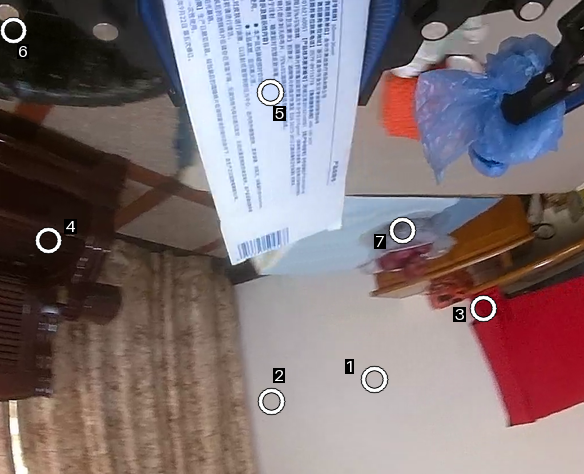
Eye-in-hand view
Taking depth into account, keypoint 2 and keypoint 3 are 5.7ft apart.
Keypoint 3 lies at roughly 4.7ft from the camera.
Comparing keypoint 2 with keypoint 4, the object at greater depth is keypoint 2.
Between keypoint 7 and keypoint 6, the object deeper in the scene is keypoint 7.
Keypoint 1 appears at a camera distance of 6.7ft.
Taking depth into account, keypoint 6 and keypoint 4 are 3.4ft apart.
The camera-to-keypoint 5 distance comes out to 0.3ft.
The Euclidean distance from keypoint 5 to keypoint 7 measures 2.7ft.
